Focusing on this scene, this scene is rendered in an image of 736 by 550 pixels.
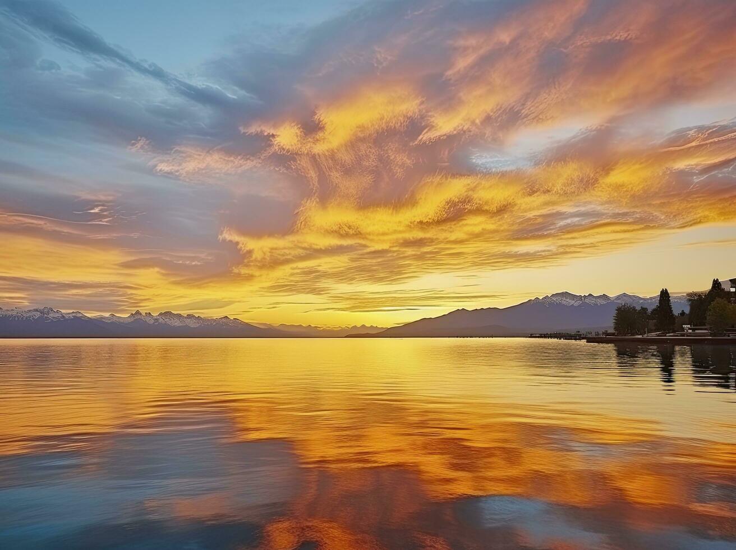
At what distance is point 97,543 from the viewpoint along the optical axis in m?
10.7

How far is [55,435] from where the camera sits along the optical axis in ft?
74.0

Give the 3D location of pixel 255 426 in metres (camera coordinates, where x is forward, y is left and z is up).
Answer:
(24.80, 5.55, -7.46)

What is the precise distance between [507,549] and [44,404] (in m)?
33.2

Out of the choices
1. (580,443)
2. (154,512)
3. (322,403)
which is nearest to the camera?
(154,512)

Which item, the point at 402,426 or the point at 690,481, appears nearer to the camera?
the point at 690,481

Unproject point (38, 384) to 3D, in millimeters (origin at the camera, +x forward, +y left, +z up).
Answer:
(46688, 30565, -10136)

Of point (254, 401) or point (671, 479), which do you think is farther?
point (254, 401)

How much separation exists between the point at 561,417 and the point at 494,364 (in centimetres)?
5367

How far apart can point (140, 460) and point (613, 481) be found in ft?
51.4

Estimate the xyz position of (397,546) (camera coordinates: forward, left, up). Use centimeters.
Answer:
(1023, -60, -552)

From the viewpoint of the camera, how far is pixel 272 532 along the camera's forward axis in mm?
11047

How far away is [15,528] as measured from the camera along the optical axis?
1162cm

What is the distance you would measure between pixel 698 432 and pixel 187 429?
77.2 ft

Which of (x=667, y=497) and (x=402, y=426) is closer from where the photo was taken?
(x=667, y=497)

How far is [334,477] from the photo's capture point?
50.9 ft

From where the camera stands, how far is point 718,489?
14.1 m

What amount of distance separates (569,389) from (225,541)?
121 ft

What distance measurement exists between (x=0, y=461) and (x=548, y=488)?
18515 millimetres

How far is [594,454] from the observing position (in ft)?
60.2

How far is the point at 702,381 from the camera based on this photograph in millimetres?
46312

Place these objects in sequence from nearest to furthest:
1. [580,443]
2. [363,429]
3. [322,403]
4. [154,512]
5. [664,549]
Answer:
[664,549], [154,512], [580,443], [363,429], [322,403]

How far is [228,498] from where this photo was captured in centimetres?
1352
